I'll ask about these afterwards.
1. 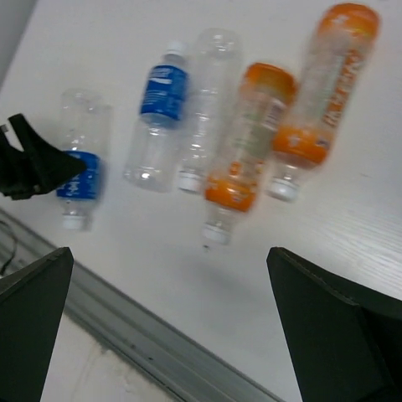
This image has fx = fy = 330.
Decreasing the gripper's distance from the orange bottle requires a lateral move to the right.
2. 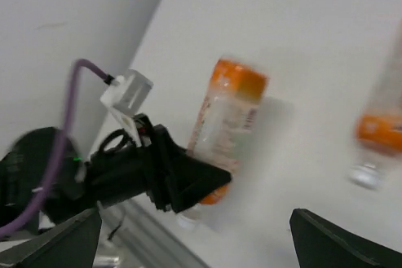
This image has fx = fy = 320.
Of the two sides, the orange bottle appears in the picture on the right.
